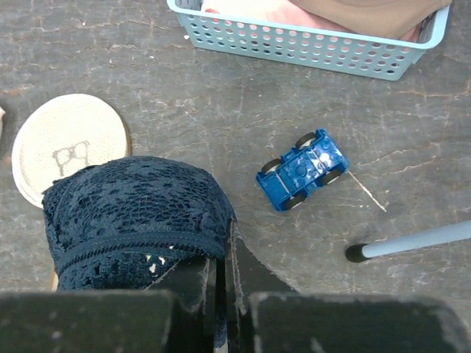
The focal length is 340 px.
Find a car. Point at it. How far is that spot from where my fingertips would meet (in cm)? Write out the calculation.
Where the fingertips would meet: pixel (222, 230), depth: about 15.0 cm
Car: pixel (313, 164), depth: about 38.0 cm
Forward = object depth - fingertip depth = 38.0 - 15.0 = 23.0 cm
Right of the fingertips: about 9.8 cm
Down from the fingertips: about -4.7 cm
Distance = sqrt(forward^2 + right^2 + down^2) = sqrt(23.0^2 + 9.8^2 + (-4.7)^2) = 25.4 cm
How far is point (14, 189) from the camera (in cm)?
45.5
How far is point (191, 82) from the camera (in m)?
0.456
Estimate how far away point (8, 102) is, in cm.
48.4
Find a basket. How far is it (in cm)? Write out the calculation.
Pixel: (350, 53)
Edge pixels: (190, 37), (437, 44)
Size in pixels = sqrt((437 - 190)^2 + (44 - 37)^2) = 247 px
True size: about 28.2 cm
Depth = focal length * true size / size in pixels = 340 * 28.2 / 247 = 38.8 cm
